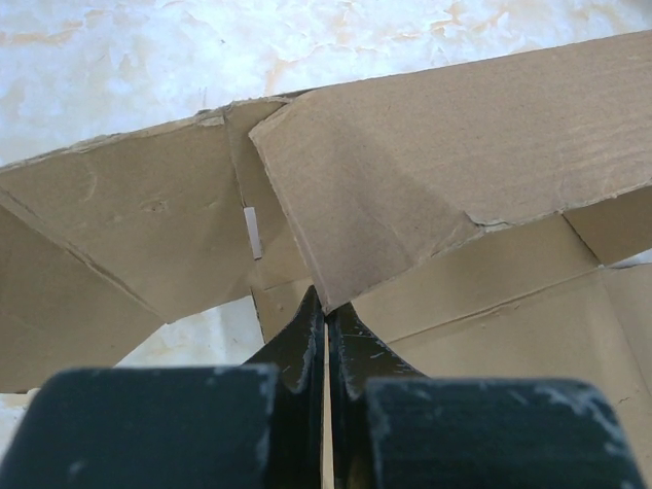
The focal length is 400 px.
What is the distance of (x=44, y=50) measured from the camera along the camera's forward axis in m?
0.288

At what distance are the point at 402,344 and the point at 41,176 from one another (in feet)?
0.757

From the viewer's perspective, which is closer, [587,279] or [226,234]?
[226,234]

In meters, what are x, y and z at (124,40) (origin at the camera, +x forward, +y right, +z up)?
(0.298, -0.150, 0.152)

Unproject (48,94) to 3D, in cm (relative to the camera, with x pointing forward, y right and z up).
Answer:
(28.2, -19.5, 10.6)

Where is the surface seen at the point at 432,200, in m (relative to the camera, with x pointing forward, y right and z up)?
(0.120, 0.032, 0.013)

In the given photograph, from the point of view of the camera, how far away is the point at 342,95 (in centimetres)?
13.6

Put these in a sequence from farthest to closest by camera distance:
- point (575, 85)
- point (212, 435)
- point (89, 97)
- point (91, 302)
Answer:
point (89, 97) > point (91, 302) > point (575, 85) > point (212, 435)

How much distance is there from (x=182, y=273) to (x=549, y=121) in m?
0.168

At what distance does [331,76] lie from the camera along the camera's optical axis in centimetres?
31.7

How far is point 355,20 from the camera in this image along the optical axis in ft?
1.088

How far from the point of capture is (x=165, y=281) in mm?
194

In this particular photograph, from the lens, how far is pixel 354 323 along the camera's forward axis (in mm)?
108

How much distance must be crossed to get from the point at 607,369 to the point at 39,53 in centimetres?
47.5

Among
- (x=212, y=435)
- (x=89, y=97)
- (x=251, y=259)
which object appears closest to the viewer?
(x=212, y=435)

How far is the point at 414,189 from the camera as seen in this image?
0.122 m

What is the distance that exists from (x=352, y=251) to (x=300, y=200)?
22mm

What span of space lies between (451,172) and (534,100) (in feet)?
0.152

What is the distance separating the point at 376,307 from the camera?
28.0 cm

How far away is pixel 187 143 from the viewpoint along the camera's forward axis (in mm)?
121

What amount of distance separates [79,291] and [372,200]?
0.120m

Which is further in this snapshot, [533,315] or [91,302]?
[533,315]

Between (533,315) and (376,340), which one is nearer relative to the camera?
(376,340)
